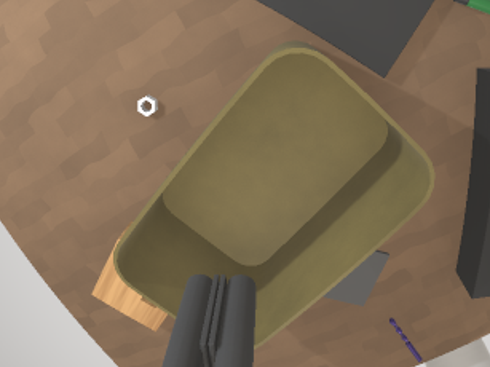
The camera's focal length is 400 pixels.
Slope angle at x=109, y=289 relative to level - 0°
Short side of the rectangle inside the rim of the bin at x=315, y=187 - 10.1 cm
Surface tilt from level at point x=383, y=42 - 0°
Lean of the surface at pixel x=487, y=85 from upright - 0°
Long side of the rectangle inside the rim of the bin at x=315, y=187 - 16.2 cm
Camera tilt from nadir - 23°
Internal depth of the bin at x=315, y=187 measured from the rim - 9.5 cm
